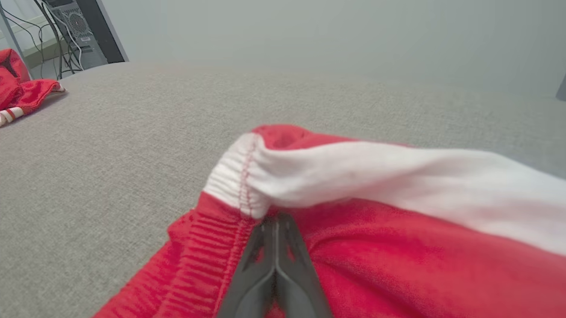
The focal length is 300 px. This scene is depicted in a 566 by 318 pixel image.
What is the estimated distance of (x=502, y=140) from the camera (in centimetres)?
15.5

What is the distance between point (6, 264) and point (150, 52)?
2.574 ft

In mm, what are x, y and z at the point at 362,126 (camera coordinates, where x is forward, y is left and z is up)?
(181, -47, 19)

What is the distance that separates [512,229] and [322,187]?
72mm

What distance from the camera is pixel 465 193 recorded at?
115 millimetres

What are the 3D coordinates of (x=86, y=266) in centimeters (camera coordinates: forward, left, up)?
(12.1, 8.7, -4.7)

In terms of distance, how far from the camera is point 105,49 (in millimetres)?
1320

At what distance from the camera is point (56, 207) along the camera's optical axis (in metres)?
0.159

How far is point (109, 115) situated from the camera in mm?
256

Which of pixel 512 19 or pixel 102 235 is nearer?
pixel 102 235

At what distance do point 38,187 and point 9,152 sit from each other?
3.53 inches

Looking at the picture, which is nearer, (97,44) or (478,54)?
(478,54)

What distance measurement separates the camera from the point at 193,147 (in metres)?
0.187

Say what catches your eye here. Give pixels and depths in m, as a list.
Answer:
- computer tower [78, 17]: 1.231 m

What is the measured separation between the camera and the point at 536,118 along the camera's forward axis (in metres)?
0.170

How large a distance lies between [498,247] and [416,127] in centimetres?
8.6

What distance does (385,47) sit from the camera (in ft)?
1.681

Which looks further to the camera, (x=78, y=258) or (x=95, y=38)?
(x=95, y=38)
